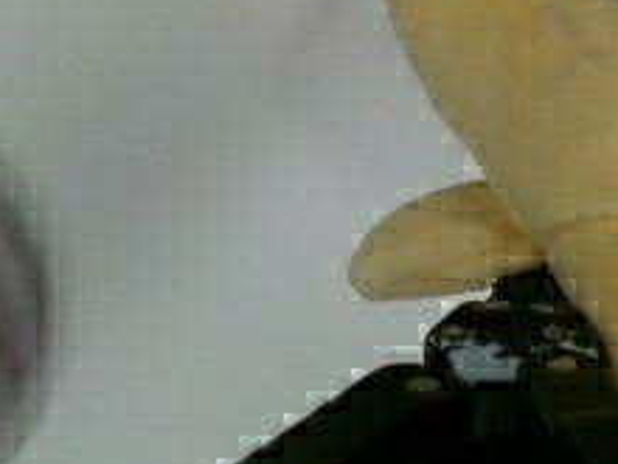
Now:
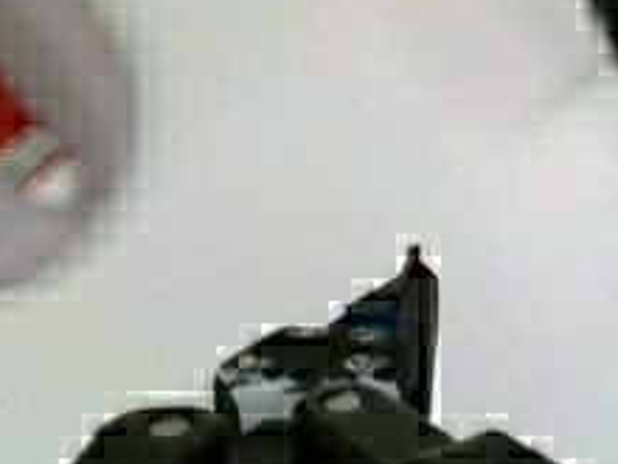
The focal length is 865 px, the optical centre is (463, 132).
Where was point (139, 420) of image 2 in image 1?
on the gripper
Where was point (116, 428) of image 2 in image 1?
on the gripper
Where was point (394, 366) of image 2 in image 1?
on the gripper
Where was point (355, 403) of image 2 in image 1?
on the gripper
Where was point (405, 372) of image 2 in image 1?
on the gripper
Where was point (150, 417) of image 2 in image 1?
on the gripper
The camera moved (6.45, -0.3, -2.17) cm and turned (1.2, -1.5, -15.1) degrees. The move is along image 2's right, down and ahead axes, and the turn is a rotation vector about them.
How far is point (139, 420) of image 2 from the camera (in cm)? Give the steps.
In image 1: it moves with the camera, so can't triangulate
Depth by eye: about 9.7 cm
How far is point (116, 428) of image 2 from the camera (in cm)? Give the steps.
In image 1: it moves with the camera, so can't triangulate
Depth by eye: about 9.6 cm
